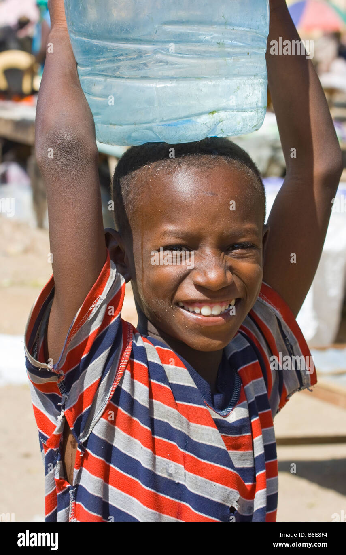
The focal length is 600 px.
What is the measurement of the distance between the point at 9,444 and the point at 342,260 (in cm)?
313

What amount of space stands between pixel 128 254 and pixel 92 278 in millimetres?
213

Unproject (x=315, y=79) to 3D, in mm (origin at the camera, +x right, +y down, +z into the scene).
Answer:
(423, -592, 1794)

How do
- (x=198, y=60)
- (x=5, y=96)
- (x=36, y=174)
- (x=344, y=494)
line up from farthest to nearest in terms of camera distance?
(x=5, y=96) > (x=36, y=174) > (x=344, y=494) > (x=198, y=60)

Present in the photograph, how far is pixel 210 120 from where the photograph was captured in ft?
5.26

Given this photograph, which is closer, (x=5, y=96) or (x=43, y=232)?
(x=43, y=232)

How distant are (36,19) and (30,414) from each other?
44.0 ft

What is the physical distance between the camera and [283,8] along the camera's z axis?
178cm

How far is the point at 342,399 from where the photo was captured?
11.4ft

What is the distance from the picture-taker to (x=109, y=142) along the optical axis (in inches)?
69.6

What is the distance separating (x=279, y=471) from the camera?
148 inches

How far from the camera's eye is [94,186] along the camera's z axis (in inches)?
52.9

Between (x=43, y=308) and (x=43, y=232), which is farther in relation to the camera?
(x=43, y=232)

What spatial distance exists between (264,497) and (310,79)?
1.19m

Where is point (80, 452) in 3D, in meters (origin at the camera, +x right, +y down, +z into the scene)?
(-0.22, 0.41, 1.42)

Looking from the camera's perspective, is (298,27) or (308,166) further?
(298,27)

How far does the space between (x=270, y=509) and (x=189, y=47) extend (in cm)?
130

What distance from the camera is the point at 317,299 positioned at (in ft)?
17.4

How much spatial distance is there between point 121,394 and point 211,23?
1.07 metres

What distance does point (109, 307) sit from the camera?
1.41 m

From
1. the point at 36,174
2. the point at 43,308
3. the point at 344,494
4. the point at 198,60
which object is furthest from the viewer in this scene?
the point at 36,174

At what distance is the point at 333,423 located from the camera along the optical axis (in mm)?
4439

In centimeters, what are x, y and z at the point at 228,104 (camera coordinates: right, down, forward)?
(15, -48, 166)
